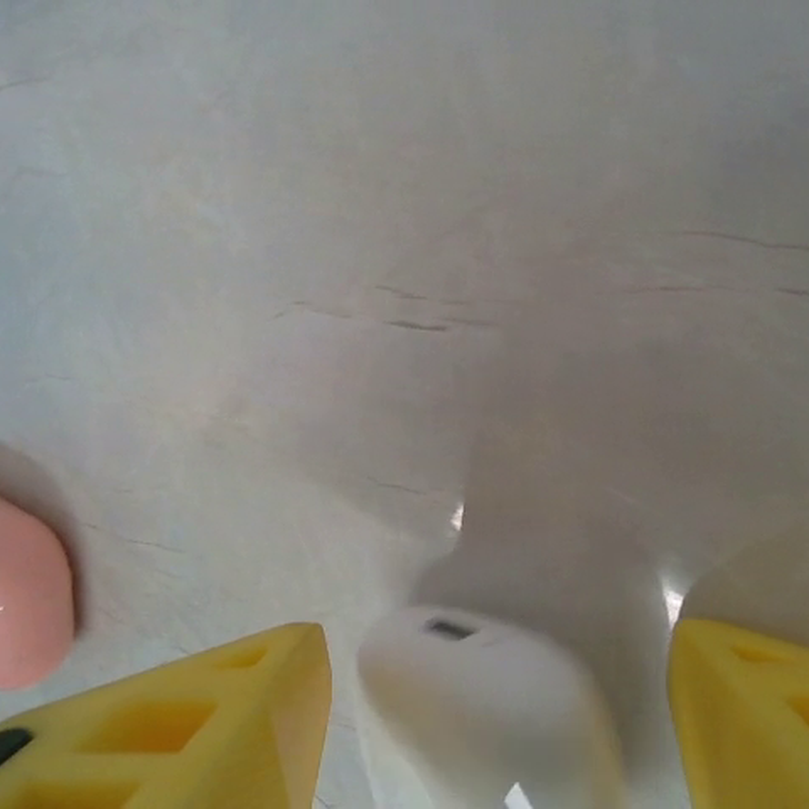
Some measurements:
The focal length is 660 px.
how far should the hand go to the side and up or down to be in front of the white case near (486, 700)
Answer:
1 millimeter to the left, 2 millimeters down
